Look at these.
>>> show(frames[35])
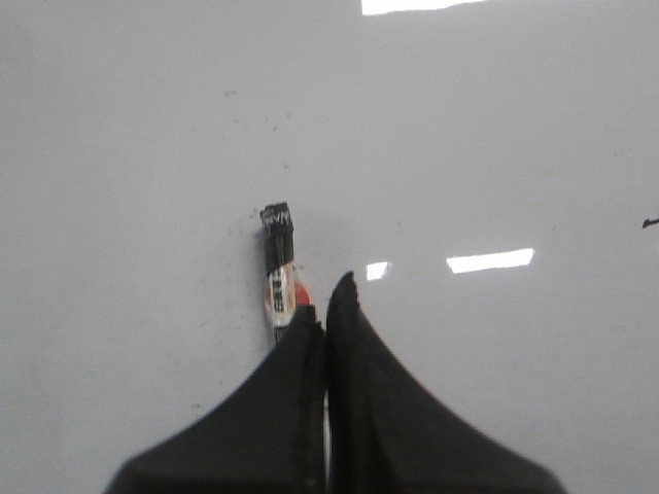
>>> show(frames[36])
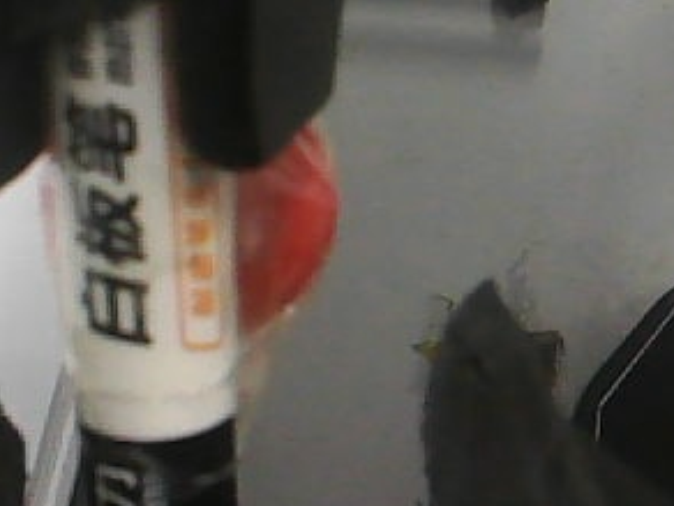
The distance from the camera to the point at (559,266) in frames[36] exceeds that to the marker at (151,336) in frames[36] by 104.0 cm.
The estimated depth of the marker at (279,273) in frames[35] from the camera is 32.2 cm.
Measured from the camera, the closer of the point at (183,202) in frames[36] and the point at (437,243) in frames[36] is the point at (183,202) in frames[36].
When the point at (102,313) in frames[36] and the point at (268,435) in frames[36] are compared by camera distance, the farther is the point at (268,435) in frames[36].
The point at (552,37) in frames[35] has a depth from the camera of 36.9 cm.
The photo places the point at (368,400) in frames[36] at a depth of 112.1 cm.
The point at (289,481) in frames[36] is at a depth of 110.5 cm.
